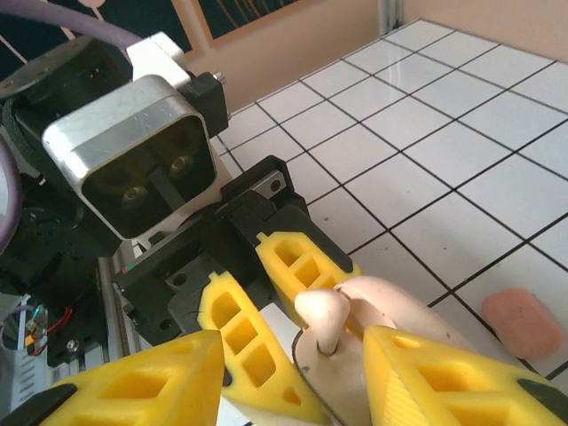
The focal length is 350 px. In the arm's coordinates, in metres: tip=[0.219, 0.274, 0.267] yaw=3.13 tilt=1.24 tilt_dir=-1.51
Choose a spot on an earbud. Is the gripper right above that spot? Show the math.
Earbud: at (324, 312)
Where the gripper would land: (305, 372)
Gap right in the image ≈ 0.009 m
Gap up in the image ≈ 0.011 m
Image right, in the arm's axes = (cos(yaw), sin(yaw)) = (cos(3.13), sin(3.13)) = (-1.000, 0.012)
Image up, in the arm's axes = (-sin(yaw), cos(yaw)) = (-0.012, -1.000)
Move = gap right · image right + gap up · image up = 0.009 · (-1.000, 0.012) + 0.011 · (-0.012, -1.000) = (-0.009, -0.011) m
Target = tip + move = (0.219, 0.274) + (-0.009, -0.011) = (0.210, 0.263) m
Length of the move = √((-0.009)² + (-0.011)²) = 0.014 m
Lined up (within 0.02 m)? 0.014 < 0.02, so yes
